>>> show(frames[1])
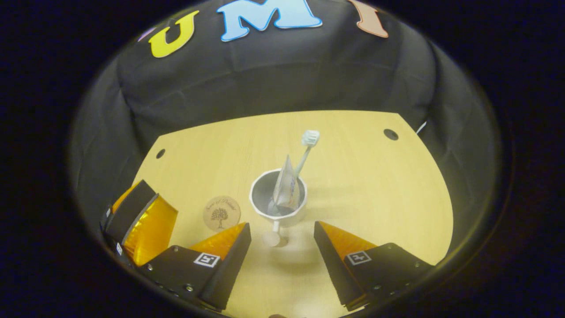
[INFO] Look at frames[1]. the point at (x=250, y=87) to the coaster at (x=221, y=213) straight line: 18.0 inches.
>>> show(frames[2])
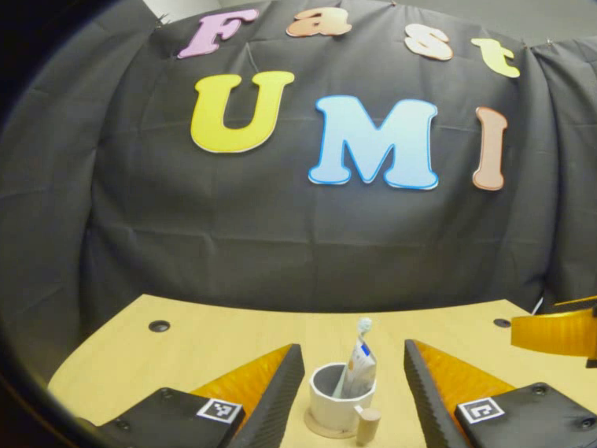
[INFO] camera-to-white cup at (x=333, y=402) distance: 11.3 inches.
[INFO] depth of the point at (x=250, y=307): 37.5 inches.
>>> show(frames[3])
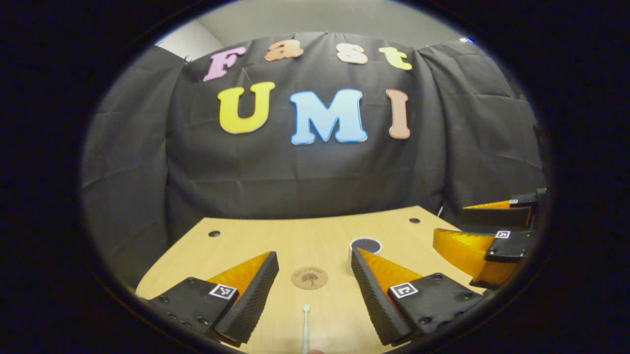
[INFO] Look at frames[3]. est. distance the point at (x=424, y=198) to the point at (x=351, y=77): 29.9 inches.
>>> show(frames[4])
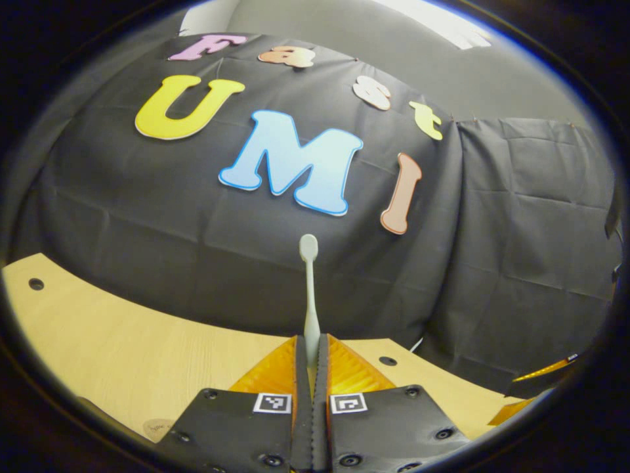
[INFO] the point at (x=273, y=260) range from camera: 23.6 inches.
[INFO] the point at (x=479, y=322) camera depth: 30.6 inches.
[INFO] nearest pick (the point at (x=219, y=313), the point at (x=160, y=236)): The point at (x=160, y=236).
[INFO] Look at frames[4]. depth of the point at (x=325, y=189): 25.0 inches.
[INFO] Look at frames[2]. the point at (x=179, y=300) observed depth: 37.9 inches.
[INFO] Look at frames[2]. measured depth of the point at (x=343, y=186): 34.3 inches.
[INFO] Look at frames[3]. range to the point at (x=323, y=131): 21.9 inches.
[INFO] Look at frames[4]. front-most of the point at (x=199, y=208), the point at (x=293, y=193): The point at (x=199, y=208).
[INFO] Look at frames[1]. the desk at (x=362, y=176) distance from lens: 10.8 inches.
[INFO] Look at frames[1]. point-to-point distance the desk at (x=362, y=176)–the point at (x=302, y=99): 14.7 inches.
